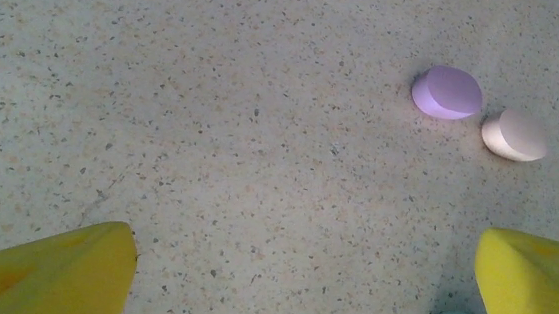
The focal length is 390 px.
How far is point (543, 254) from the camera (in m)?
0.072
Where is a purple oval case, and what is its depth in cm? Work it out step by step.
Location: (446, 92)
Opposite edges: (447, 66), (447, 118)
Size in pixels = 118 - 66 = 52 px
Real size ≈ 4.3 cm
Depth = focal length · real size / size in pixels = 390 · 4.3 / 52 = 32.2 cm
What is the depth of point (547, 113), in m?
0.396
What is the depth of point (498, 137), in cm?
33.0
